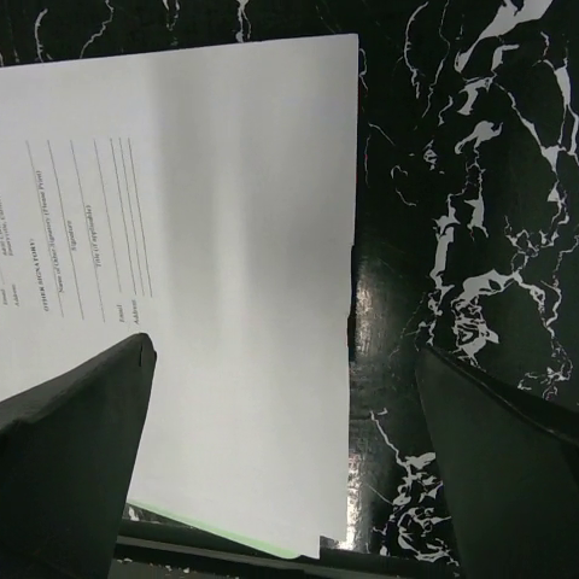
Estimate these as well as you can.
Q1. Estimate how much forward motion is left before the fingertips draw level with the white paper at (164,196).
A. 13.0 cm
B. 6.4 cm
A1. A

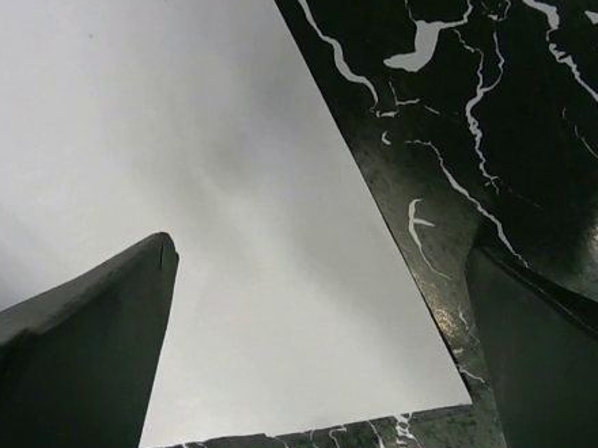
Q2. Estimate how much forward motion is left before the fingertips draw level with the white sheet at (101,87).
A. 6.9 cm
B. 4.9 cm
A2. B

